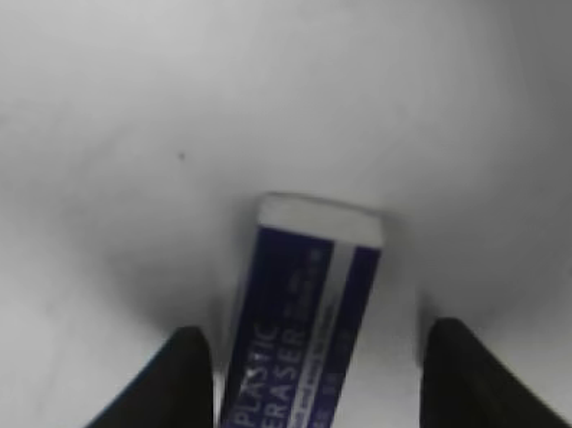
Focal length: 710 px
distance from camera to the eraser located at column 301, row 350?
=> about 11.2 cm
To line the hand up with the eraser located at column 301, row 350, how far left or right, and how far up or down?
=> left: 0.3 cm, then up: 1.0 cm
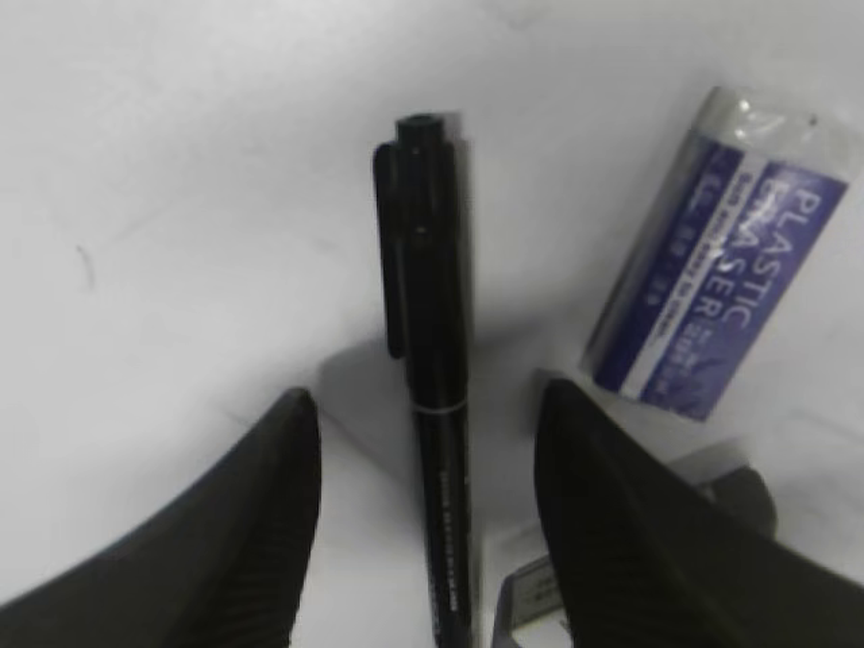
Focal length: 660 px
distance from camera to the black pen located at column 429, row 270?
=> about 10.2 cm
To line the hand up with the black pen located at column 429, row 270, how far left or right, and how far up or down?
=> right: 0.0 cm, then up: 3.5 cm
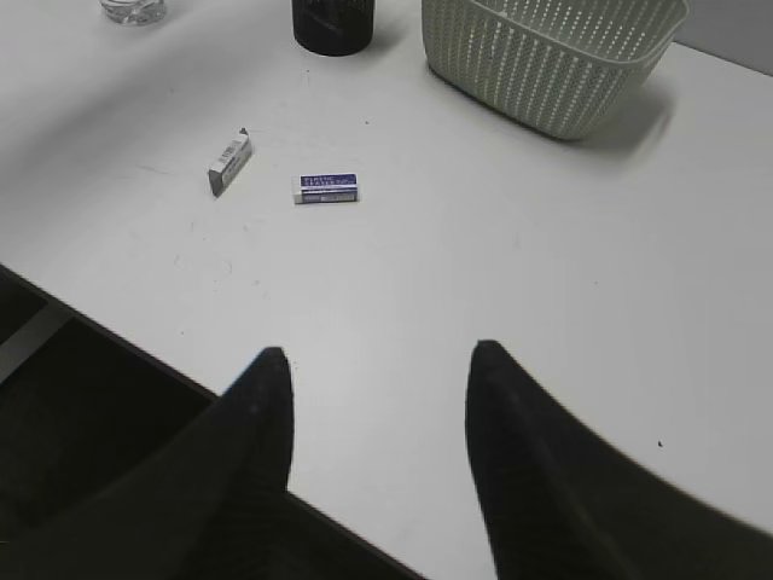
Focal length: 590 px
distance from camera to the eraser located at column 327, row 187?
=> about 43.9 cm
